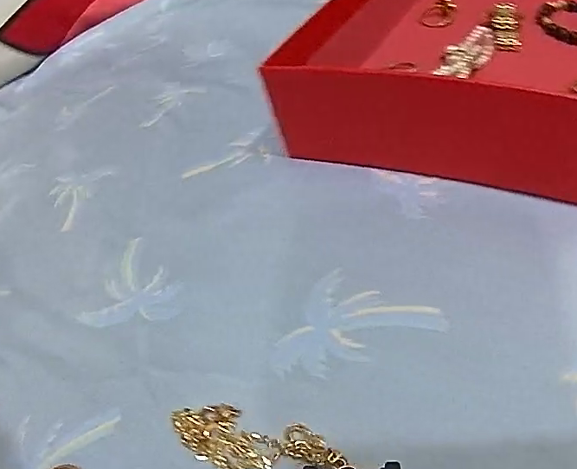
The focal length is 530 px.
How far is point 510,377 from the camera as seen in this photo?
0.136 metres

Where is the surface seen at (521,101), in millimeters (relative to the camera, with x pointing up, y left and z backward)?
(48, -76, -167)

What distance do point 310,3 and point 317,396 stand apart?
0.352 m

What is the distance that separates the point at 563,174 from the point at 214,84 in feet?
0.743

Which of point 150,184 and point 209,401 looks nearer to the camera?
point 209,401

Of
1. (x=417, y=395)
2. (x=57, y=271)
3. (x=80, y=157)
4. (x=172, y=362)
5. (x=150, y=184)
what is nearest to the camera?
(x=417, y=395)

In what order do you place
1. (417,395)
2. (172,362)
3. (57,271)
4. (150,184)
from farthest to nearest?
1. (150,184)
2. (57,271)
3. (172,362)
4. (417,395)

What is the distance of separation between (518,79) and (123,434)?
24.4 cm

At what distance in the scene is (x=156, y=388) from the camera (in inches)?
6.25

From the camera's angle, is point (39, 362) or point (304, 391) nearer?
point (304, 391)

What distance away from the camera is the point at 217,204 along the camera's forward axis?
228 millimetres

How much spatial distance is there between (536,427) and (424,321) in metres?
0.048

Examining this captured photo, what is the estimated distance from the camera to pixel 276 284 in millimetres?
183

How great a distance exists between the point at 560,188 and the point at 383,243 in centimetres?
7.1

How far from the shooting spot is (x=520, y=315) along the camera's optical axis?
0.500 feet

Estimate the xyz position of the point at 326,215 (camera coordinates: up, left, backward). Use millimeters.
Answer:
(7, -14, -207)

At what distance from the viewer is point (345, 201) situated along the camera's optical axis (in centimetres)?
21.2

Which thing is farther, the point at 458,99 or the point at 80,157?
the point at 80,157

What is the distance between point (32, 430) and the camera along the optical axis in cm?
15.6

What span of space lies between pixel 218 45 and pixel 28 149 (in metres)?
0.156

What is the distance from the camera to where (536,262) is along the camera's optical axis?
0.549ft

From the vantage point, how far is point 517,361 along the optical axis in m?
0.140

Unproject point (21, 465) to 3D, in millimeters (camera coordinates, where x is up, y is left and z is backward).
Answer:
(-68, 89, -146)
